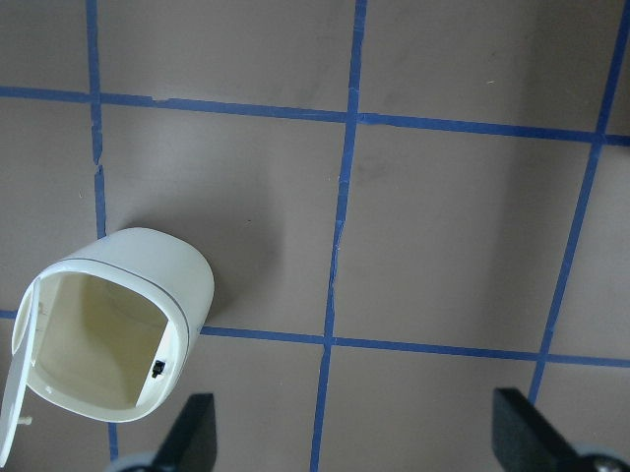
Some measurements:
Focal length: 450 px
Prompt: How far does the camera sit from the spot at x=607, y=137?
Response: 429 mm

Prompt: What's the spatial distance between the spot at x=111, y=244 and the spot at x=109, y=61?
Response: 171 mm

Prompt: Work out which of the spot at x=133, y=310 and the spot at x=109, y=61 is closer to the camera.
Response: The spot at x=109, y=61

